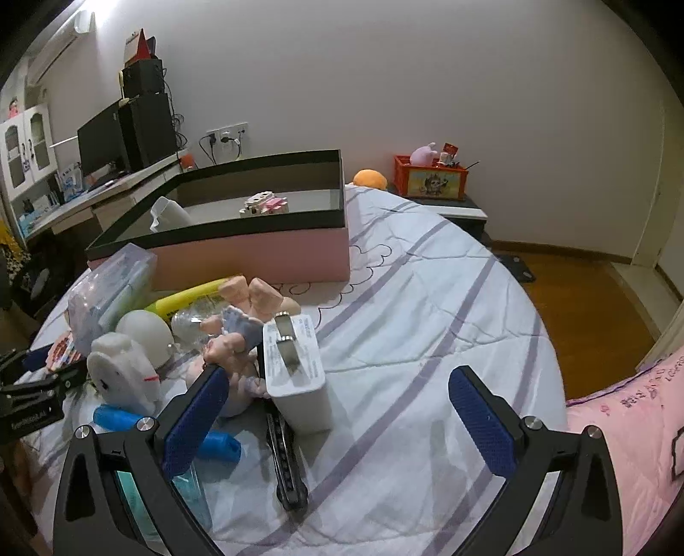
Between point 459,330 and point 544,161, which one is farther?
point 544,161

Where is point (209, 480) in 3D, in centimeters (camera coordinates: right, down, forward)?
(-6.2, 9.2, 9.4)

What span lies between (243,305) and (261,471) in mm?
82

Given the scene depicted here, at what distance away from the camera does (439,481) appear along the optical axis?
90 mm

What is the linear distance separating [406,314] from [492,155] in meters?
1.445

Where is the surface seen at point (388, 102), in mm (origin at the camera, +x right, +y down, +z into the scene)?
(247, -899, 989)

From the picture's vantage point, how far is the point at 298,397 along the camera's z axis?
3.54 inches

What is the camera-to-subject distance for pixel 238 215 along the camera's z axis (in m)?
0.313

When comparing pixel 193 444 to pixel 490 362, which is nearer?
pixel 193 444

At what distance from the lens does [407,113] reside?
1.019 metres

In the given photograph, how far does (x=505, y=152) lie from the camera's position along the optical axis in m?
1.075

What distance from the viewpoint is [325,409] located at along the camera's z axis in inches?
3.99

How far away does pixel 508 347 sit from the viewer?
0.142 m

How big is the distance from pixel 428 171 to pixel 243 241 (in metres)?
1.085

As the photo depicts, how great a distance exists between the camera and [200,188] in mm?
358

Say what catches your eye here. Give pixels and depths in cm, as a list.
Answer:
- black beaded strap (284,462): 9.4 cm
- white rectangular box (295,368): 9.5 cm
- small brick model (263,203): 27.0 cm
- doll (240,338): 11.4 cm

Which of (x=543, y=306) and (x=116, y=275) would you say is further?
(x=543, y=306)

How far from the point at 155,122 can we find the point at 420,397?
1437 millimetres
